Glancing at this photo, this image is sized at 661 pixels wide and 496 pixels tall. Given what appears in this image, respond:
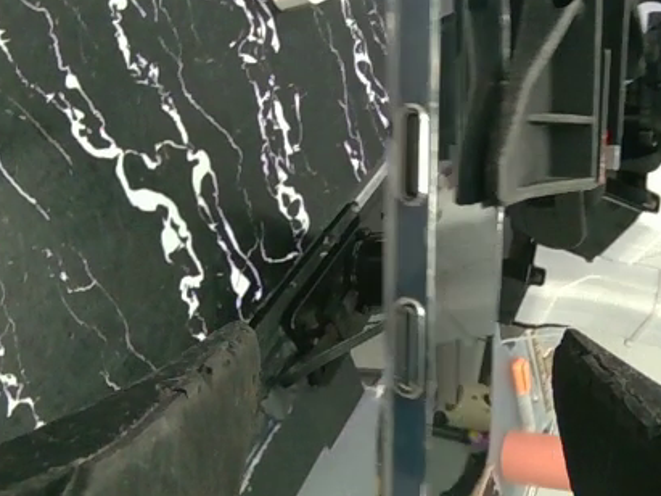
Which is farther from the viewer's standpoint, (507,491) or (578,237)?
(507,491)

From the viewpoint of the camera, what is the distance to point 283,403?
1.573 feet

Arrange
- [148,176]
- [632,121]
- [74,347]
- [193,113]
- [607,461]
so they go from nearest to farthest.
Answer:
[607,461] → [632,121] → [74,347] → [148,176] → [193,113]

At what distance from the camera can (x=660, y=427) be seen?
0.083 meters

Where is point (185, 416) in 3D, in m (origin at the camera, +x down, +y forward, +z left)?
(0.024, 0.103, 0.020)

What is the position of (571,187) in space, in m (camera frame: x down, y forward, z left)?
(-0.020, 0.226, -0.081)

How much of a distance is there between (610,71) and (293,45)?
0.965ft

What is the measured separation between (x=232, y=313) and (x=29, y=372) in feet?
0.443

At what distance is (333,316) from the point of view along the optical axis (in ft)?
1.709

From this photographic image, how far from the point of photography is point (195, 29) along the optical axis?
0.418 m

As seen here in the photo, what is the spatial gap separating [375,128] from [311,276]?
15.8 centimetres

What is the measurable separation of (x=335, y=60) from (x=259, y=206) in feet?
0.496

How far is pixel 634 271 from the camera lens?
43.7 centimetres

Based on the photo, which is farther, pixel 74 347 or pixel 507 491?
pixel 507 491

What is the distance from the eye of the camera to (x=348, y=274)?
0.533 metres

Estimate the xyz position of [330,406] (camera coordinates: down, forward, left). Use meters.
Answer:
(0.118, 0.524, -0.002)

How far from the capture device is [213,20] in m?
0.431

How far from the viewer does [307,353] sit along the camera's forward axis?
19.46 inches

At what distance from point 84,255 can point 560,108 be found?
236mm

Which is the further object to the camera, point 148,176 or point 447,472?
point 148,176

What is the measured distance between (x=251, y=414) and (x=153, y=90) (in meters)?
0.289

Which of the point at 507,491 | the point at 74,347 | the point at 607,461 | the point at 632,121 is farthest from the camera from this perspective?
the point at 507,491

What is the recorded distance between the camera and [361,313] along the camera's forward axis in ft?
1.800
